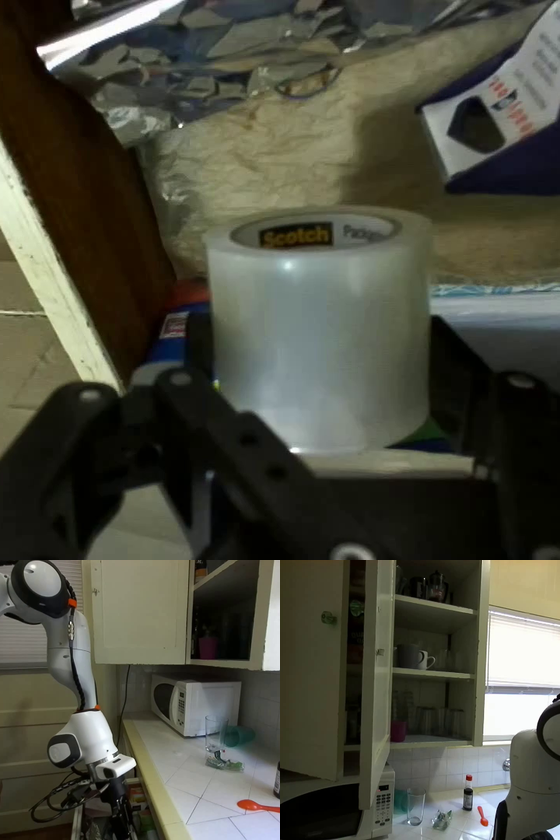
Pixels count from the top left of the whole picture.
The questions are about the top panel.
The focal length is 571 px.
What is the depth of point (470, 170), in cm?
17.8
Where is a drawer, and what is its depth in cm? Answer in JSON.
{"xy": [1, 178], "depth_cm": 20.2}
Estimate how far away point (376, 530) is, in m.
0.083
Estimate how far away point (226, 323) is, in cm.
14.6
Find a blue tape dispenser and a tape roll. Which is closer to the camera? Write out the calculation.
Blue tape dispenser: pixel (544, 168), depth ≈ 16.7 cm
Tape roll: pixel (320, 331), depth ≈ 13.3 cm
Comparison: 13.3 < 16.7
Answer: tape roll
